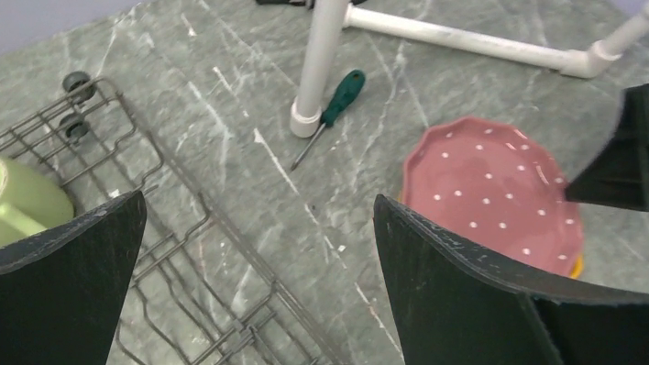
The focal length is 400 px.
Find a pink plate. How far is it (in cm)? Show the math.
Position in the image: (485, 183)
Edge pixels: (416, 147), (581, 225)
Apparent span = sqrt((581 - 416)^2 + (225 - 147)^2) = 183 px
True span ≈ 18.7 cm
Distance = focal length * true span / apparent span = 400 * 18.7 / 183 = 40.9 cm
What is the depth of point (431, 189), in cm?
41.9
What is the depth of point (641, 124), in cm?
31.1
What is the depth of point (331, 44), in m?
0.34
